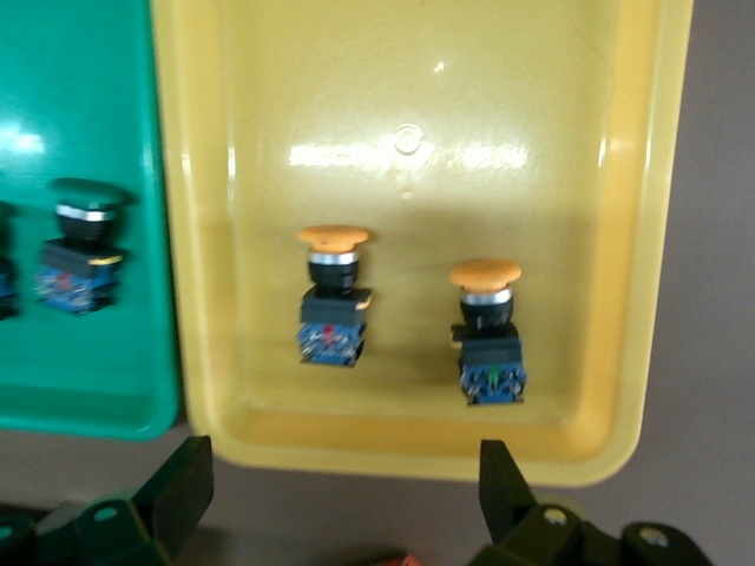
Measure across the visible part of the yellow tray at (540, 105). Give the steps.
Actual size ≈ 26.5 cm
Edges: (172, 242), (662, 242)
Size in pixels = 662 - 172 = 490 px
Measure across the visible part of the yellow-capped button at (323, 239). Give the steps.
Actual size ≈ 3.8 cm
Edges: (299, 239), (367, 239)
Size in pixels = 367 - 299 = 68 px
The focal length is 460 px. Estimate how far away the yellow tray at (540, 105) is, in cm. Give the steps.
Distance = focal length · actual size / size in pixels = 460 · 26.5 / 490 = 24.9 cm
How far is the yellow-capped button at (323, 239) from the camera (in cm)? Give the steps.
Distance = focal length · actual size / size in pixels = 460 · 3.8 / 68 = 25.7 cm
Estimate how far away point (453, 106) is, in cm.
25.4
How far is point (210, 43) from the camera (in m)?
0.256
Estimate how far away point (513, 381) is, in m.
0.254
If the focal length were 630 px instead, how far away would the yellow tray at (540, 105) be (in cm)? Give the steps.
Distance = focal length · actual size / size in pixels = 630 · 26.5 / 490 = 34.1 cm
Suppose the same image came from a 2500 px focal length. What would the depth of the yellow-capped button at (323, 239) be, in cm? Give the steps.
Distance = focal length · actual size / size in pixels = 2500 · 3.8 / 68 = 139.7 cm
